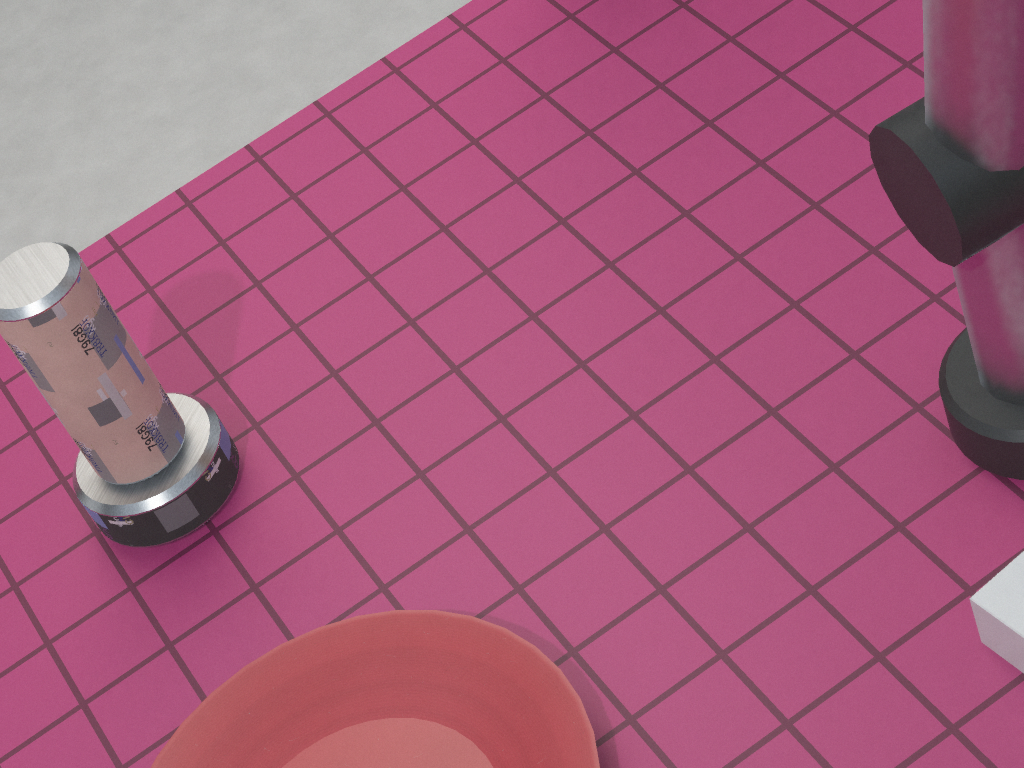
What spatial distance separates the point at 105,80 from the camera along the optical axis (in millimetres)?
3030

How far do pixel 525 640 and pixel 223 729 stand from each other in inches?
6.02

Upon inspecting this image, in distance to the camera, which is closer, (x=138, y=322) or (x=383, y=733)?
(x=383, y=733)

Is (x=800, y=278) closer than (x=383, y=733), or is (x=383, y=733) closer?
(x=383, y=733)

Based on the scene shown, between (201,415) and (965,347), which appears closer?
(965,347)

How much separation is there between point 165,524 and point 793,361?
0.336 metres

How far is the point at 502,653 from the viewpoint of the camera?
103.4 centimetres

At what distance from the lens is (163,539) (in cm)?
117.2

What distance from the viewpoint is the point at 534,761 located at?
0.999 m

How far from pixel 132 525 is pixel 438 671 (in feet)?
0.686

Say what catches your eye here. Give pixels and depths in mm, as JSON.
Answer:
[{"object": "can", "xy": [86, 364], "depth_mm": 1102}]

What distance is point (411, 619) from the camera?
3.486 ft

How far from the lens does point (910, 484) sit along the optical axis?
1051mm

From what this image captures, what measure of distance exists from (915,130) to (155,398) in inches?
17.04

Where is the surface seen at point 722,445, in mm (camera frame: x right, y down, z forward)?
(104, 30, 1104)

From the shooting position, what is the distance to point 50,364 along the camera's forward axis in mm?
1097

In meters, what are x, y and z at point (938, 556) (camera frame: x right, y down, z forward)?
(0.194, 0.079, 1.018)

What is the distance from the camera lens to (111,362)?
3.649 feet
